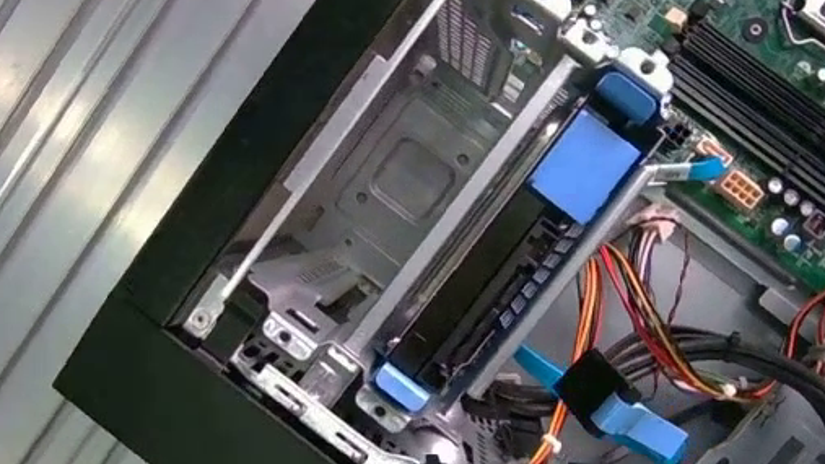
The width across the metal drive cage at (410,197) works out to 0.087 metres.
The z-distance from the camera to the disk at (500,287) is 0.195 metres.
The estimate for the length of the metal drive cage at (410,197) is 0.140 metres.
